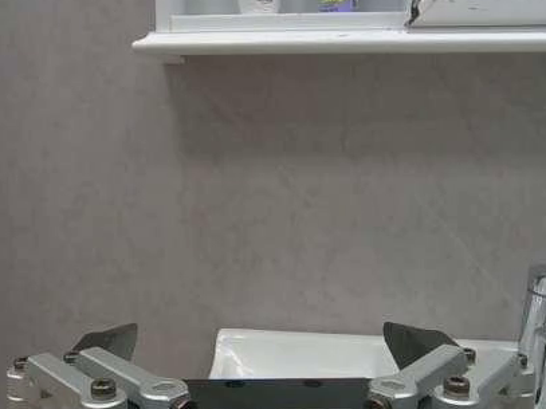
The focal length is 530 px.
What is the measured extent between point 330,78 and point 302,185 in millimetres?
142

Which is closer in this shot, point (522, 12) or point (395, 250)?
point (522, 12)

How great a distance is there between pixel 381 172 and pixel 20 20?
0.525 metres

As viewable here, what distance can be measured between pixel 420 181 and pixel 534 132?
0.148 meters

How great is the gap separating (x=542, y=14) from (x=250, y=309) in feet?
1.607

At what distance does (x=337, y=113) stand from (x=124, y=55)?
29.2 cm

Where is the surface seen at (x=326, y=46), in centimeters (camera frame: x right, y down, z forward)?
(5.5, -16.5, 55.8)

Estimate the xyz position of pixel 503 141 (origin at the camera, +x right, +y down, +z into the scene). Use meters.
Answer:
(0.287, -0.079, 0.682)

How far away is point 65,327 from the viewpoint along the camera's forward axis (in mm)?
763

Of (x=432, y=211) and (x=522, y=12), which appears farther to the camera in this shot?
(x=432, y=211)

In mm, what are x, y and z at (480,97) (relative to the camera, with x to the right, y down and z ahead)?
(256, -133, 674)

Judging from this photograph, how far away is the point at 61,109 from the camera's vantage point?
71.0cm

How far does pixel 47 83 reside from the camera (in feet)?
2.316

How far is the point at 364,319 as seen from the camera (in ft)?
2.395

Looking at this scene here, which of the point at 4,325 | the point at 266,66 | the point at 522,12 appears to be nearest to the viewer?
the point at 522,12

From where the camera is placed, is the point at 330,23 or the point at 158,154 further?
the point at 158,154

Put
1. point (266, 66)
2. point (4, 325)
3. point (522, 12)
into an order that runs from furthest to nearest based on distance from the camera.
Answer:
point (4, 325) > point (266, 66) > point (522, 12)

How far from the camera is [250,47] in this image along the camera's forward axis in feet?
1.847

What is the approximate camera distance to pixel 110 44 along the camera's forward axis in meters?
0.692

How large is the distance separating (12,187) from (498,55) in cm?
67.0

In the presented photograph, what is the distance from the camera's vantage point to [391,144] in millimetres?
690

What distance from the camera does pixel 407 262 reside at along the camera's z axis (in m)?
0.713

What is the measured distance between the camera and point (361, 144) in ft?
2.270
